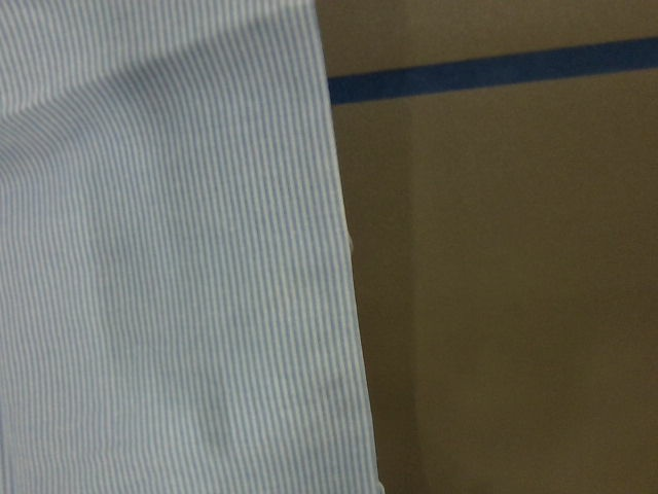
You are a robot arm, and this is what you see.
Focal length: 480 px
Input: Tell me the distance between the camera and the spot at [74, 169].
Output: Approx. 0.176 metres
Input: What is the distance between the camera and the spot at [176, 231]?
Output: Approx. 0.174 metres
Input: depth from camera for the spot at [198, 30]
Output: Approx. 0.162 metres
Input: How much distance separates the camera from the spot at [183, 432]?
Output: Approx. 0.180 metres
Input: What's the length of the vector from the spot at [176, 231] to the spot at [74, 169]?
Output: Approx. 0.045 metres
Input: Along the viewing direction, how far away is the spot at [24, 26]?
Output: Approx. 0.165 metres
